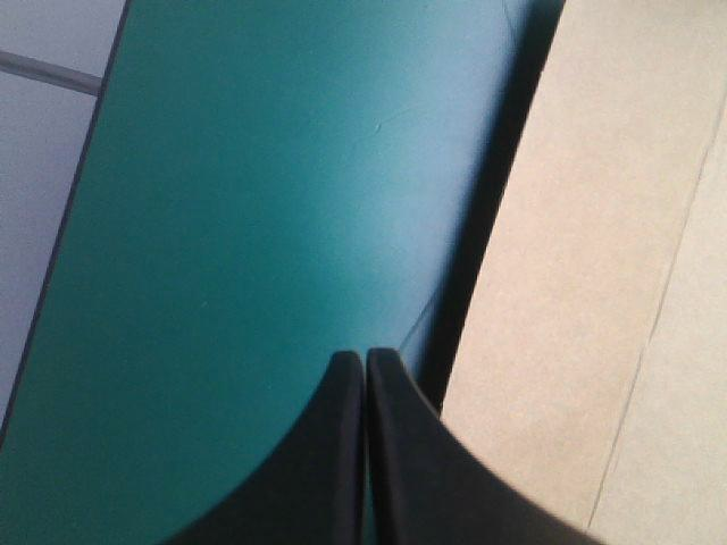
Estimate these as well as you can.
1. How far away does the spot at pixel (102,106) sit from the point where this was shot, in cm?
23.8 cm from the camera.
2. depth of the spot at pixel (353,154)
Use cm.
Around 24.9 cm.
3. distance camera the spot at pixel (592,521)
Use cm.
The spot at pixel (592,521) sits about 26.9 cm away.
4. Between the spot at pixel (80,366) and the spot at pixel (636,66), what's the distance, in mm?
I get 281 mm.
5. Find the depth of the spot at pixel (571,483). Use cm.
It's 26.7 cm away.
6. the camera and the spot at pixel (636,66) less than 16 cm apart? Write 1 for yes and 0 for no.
0
